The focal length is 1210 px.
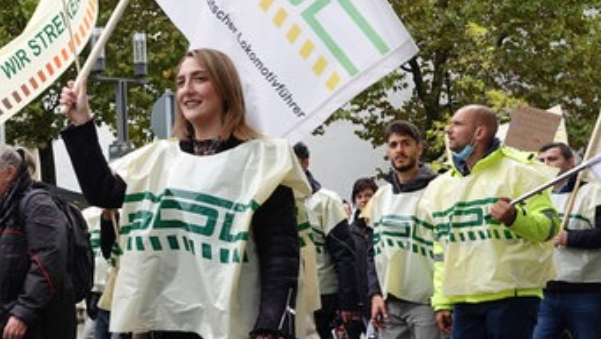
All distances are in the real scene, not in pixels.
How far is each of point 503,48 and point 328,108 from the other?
954 inches

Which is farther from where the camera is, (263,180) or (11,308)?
(11,308)

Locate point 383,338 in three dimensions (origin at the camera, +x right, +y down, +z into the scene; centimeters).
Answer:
(50, 101, 732)

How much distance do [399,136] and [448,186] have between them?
733 mm

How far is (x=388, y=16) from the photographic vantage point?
15.2 feet

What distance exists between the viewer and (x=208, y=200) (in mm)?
4144

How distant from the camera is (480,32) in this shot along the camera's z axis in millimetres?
24985

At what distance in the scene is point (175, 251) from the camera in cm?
421

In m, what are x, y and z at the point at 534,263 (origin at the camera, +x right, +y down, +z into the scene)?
(1.15, 0.47, 6.07)

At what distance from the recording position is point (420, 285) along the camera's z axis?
7.19 metres

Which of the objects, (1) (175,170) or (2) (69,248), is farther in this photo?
(2) (69,248)

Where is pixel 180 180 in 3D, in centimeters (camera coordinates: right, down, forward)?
(-42, 4, 422)

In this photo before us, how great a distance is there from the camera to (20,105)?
25.1 feet

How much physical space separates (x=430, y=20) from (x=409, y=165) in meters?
19.7

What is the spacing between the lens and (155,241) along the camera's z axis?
13.9 ft

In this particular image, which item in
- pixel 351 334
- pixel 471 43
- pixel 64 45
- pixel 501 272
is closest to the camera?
pixel 501 272

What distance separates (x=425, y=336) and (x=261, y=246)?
311 centimetres

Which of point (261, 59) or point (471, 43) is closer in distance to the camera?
point (261, 59)

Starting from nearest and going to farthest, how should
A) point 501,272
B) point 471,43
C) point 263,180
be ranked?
point 263,180, point 501,272, point 471,43

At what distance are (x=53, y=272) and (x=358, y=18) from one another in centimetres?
232

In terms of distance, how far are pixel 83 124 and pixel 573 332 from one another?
550cm

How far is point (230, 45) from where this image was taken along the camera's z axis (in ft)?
15.8

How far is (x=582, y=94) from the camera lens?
29.2m
